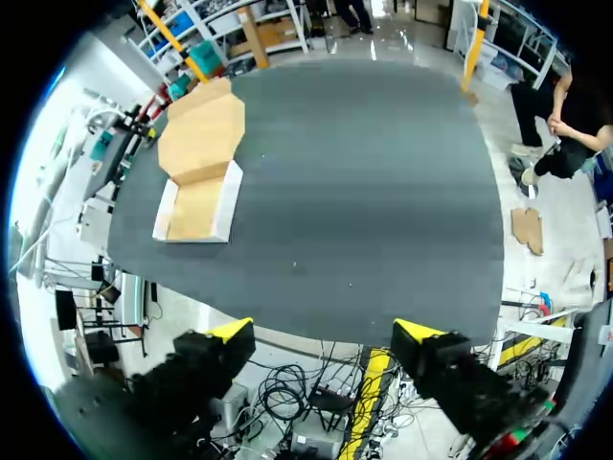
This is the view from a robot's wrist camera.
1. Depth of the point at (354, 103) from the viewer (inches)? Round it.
about 14 inches
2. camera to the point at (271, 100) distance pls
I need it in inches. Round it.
about 16 inches
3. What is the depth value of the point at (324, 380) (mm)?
about 834 millimeters
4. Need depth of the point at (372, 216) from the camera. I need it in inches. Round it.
about 11 inches
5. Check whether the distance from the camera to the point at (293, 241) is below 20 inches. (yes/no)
yes
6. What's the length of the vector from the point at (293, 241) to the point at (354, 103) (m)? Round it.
about 0.32 meters
